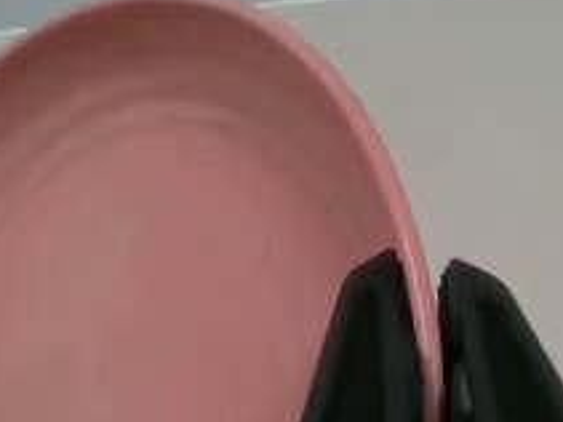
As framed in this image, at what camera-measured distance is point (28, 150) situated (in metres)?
0.184

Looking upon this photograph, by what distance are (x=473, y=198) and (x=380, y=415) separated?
427mm

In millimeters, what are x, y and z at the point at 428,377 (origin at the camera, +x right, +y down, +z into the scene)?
(17, 20, 101)

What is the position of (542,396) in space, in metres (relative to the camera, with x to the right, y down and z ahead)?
(0.028, 0.020, 0.089)

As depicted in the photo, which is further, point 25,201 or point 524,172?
point 524,172

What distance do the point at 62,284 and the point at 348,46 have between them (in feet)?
1.812

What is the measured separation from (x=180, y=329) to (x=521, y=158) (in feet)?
1.319

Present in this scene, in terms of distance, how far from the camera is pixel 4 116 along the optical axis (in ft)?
0.599

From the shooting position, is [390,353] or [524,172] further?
[524,172]

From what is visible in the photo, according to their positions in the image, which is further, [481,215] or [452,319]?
[481,215]

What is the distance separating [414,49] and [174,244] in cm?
53.4

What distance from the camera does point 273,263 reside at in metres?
0.145

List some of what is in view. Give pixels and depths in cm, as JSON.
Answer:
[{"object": "pink plate", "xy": [92, 375], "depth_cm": 16.6}]

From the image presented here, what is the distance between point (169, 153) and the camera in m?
0.165

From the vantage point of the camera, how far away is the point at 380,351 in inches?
3.89

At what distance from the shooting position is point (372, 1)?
0.758 m

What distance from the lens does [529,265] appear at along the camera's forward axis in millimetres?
445

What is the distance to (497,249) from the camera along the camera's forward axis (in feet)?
1.513
